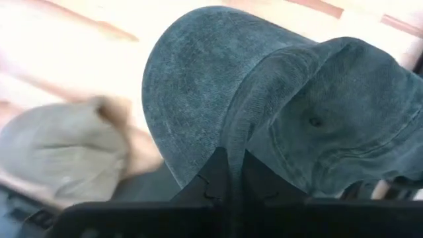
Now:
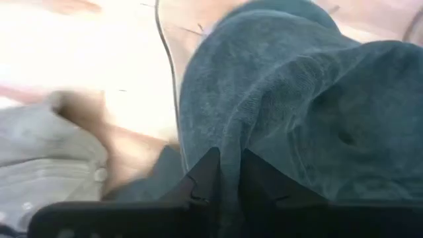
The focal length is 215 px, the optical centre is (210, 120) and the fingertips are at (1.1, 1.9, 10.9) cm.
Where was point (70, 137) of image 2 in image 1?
[102, 132]
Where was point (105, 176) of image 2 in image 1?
[123, 165]
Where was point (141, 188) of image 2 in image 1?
[149, 178]
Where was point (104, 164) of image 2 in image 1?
[123, 156]
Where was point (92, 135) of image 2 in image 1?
[118, 133]
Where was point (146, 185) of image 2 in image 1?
[154, 177]
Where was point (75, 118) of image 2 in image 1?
[106, 117]
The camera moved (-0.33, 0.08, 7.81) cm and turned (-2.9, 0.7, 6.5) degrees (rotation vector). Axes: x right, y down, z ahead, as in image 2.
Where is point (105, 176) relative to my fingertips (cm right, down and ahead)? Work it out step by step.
In image 1: (123, 165)
Lens distortion: small
Without the rotation = (123, 165) rotated by (2.9, -0.7, -6.5) degrees = (126, 164)
Parallax in x = 126 - 105 = 21 px
Pixels from centre = 126 - 210 = -84 px
Depth = (focal length * move right - pixels from centre * move ahead) / parallax = (215 * (-0.33) - (-84) * 7.81) / 21 = (-70.95 - (-656.04)) / 21 = 585.09 / 21 = 27.9 cm
Right of the camera = (x - centre x) * depth / focal length = (105 - 210) * 27.9 / 215 = -13.6 cm
Down from the camera = (y - centre y) * depth / focal length = (176 - 120) * 27.9 / 215 = 7.3 cm
Offset = (right, down, depth) - fingertips = (-13.6, 7.3, 27.9) - (1.1, 1.9, 10.9) = (-14.7, 5.4, 17.0) cm
Is that point where the fingertips would close? no
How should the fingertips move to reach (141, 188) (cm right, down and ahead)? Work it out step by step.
In image 1: (149, 178)
Lens distortion: small
Without the rotation = (149, 178) rotated by (2.9, -0.7, -6.5) degrees = (153, 173)
Parallax in y = 173 - 188 = -15 px
Pixels from centre = 173 - 120 = 53 px
Depth = (focal length * move down - pixels from centre * move ahead) / parallax = (215 * 0.08 - 53 * 7.81) / (-15) = (17.2 - 413.93) / (-15) = -396.73 / (-15) = 26.4 cm
Right of the camera ≈ -8.6 cm
Down from the camera ≈ 8.5 cm
Offset = (right, down, depth) - fingertips = (-8.6, 8.5, 26.4) - (1.1, 1.9, 10.9) = (-9.7, 6.6, 15.5) cm
Is that point where the fingertips would close? no
